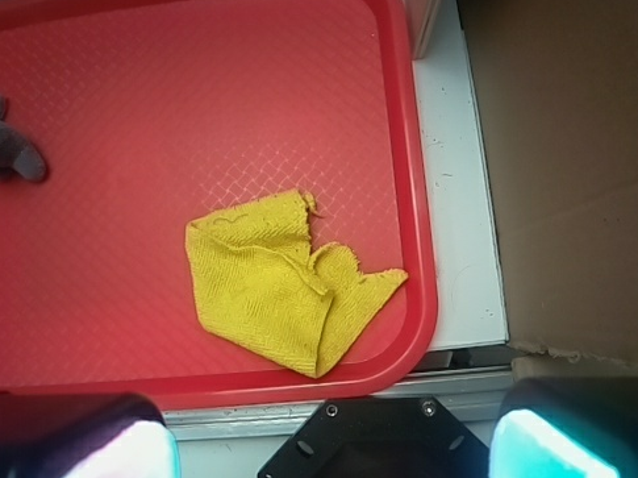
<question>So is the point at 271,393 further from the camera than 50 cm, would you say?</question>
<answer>no</answer>
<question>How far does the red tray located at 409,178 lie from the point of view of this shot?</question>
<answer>The camera is 31.7 cm from the red tray located at 409,178.</answer>
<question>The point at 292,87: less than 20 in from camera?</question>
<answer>yes</answer>
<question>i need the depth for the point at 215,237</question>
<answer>The camera is 31.1 cm from the point at 215,237.</answer>
